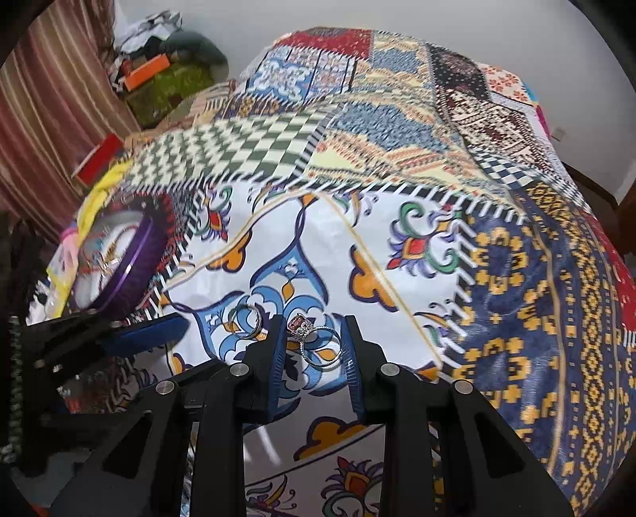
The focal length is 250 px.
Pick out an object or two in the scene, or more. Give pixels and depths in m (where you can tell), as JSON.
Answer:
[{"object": "pink-stone ring", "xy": [313, 338]}, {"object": "bedspread", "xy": [397, 246], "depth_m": 0.134}]

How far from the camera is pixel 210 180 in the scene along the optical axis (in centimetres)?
18.3

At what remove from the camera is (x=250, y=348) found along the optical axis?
0.09m

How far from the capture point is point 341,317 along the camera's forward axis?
134 mm

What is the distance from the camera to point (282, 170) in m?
0.17

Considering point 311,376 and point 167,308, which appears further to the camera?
point 167,308

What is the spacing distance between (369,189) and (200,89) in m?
1.69

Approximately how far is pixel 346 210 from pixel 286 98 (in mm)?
378

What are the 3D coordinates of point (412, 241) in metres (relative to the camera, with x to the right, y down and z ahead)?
(0.059, -0.012, 0.133)

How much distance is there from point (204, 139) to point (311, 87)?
11.64 inches

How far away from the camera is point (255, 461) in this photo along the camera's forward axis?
9.8 centimetres

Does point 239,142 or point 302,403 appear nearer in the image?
point 302,403

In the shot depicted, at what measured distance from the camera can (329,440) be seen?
10.4 cm

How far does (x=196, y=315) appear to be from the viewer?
0.15 metres

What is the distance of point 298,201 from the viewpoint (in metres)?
0.15

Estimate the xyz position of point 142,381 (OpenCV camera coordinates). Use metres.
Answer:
(-0.115, 0.081, 0.125)

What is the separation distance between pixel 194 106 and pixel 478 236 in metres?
1.08

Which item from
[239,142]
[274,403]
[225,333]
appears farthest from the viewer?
[239,142]
